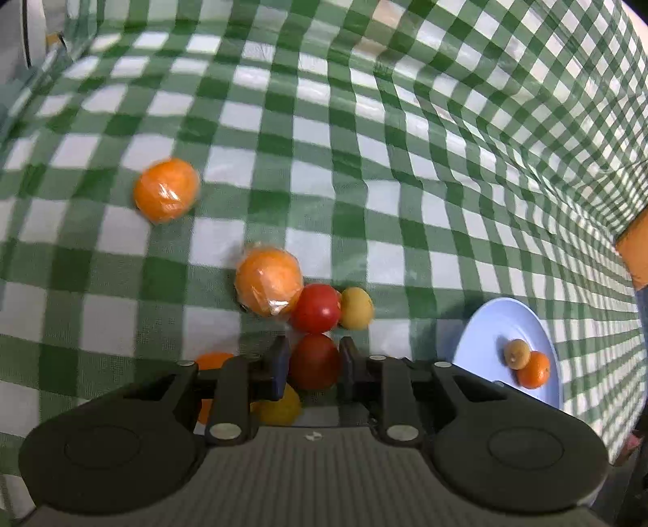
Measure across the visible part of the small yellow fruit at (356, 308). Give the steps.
True span ≈ 2.6 cm
Endpoints: (356, 329), (358, 287)
Span in the image = √((358 − 356)² + (329 − 287)²) = 42 px
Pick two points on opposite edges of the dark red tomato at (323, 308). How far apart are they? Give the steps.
True span ≈ 2.6 cm
Endpoints: (294, 308), (340, 308)
Span in the image = 340 − 294 = 46 px
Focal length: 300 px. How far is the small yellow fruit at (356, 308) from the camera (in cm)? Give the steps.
Depth = focal length × true span / span in the image = 300 × 2.6 / 42 = 18.6 cm
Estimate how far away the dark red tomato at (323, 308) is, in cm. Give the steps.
Depth = focal length × true span / span in the image = 300 × 2.6 / 46 = 17.0 cm
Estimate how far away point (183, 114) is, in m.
0.19
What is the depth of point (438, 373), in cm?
8.6
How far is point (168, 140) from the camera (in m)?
0.18
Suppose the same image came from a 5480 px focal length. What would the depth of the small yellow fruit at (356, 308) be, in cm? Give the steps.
Depth = focal length × true span / span in the image = 5480 × 2.6 / 42 = 339.2 cm
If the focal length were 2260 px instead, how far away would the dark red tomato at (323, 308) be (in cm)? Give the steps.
Depth = focal length × true span / span in the image = 2260 × 2.6 / 46 = 127.7 cm
